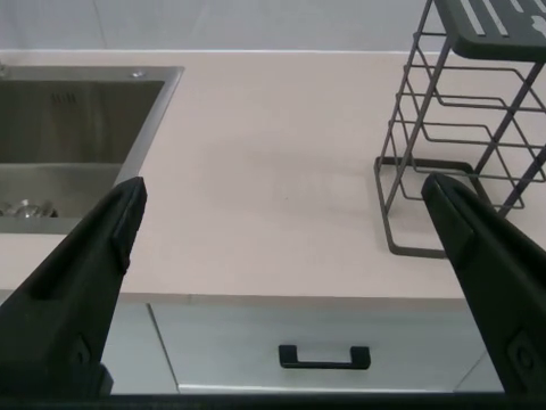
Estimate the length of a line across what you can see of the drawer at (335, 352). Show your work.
Actual span ≈ 35.5 cm
Edge pixels: (166, 348), (480, 357)
Apparent span = √((480 − 166)² + (357 − 348)²) = 314 px
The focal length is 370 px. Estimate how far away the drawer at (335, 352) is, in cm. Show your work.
Distance from the camera = focal length × actual span / apparent span = 370 × 35.5 / 314 = 41.8 cm
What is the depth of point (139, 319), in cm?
37.0
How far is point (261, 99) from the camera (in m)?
0.586
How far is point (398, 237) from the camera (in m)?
0.374
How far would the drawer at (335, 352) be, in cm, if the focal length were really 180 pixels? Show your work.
Distance from the camera = focal length × actual span / apparent span = 180 × 35.5 / 314 = 20.4 cm
